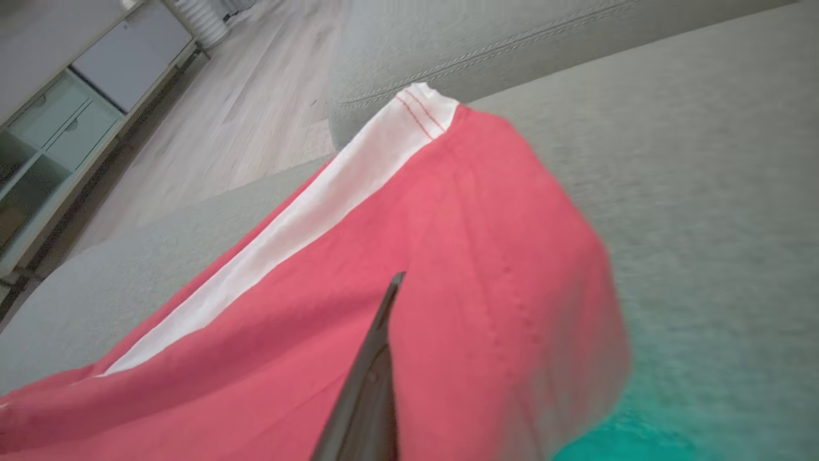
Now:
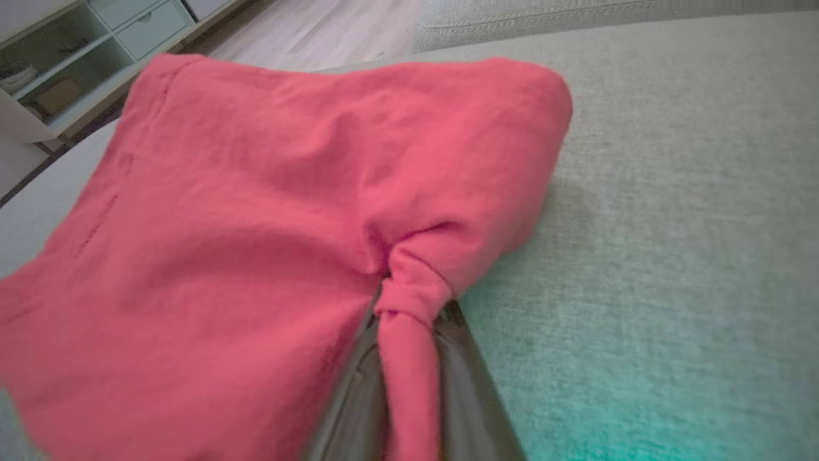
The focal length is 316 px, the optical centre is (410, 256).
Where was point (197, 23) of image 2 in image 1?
[126, 115]
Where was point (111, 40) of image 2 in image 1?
[42, 157]
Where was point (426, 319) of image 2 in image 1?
out of view
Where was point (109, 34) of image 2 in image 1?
[38, 152]
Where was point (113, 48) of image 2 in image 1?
[47, 164]
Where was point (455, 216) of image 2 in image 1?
out of view
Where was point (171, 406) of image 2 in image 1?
out of view
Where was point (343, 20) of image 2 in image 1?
[270, 77]
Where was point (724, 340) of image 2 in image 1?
out of view
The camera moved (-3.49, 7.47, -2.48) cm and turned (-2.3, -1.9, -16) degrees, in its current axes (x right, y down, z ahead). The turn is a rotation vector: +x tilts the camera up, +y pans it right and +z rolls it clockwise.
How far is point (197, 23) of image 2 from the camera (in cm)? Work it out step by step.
Same point in image 1: (126, 115)
Lens distortion: too large to triangulate
Estimated depth ≈ 171.9 cm
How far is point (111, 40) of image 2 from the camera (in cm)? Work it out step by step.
Same point in image 1: (42, 157)
Lens distortion: too large to triangulate
Estimated depth ≈ 140.5 cm
